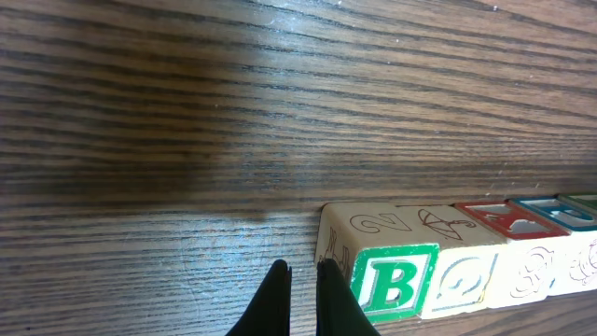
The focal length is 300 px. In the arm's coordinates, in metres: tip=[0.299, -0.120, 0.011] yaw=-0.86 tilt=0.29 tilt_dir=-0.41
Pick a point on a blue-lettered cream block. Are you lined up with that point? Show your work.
Blue-lettered cream block: at (575, 279)
Where the gripper would land: (282, 238)
Offset right in the picture ~ 0.115 m
Offset up in the picture ~ -0.018 m
Picture right, in the arm's axes = (cos(yaw), sin(yaw)) = (cos(-0.86), sin(-0.86)) = (0.652, -0.758)
Picture up, in the arm's axes = (-sin(yaw), cos(yaw)) = (0.758, 0.652)
Move = offset right * picture right + offset up * picture up = 0.115 * (0.652, -0.758) + (-0.018) * (0.758, 0.652) = (0.061, -0.099) m
Target = tip + move = (0.299, -0.120) + (0.061, -0.099) = (0.360, -0.219) m
Distance to move = sqrt(0.061**2 + (-0.099)**2) = 0.116 m
Lined up (within 0.02 m)? 0.116 >= 0.02, so no
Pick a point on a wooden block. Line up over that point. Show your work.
Wooden block: at (384, 238)
Where the gripper would land: (282, 238)
Offset right in the picture ~ 0.027 m
Offset up in the picture ~ 0.012 m
Picture right, in the arm's axes = (cos(yaw), sin(yaw)) = (cos(-0.86), sin(-0.86)) = (0.652, -0.758)
Picture up, in the arm's axes = (-sin(yaw), cos(yaw)) = (0.758, 0.652)
Move = offset right * picture right + offset up * picture up = 0.027 * (0.652, -0.758) + 0.012 * (0.758, 0.652) = (0.027, -0.013) m
Target = tip + move = (0.299, -0.120) + (0.027, -0.013) = (0.326, -0.133) m
Distance to move = sqrt(0.027**2 + (-0.013)**2) = 0.030 m
Already lined up (within 0.02 m)? 0.030 >= 0.02, so no
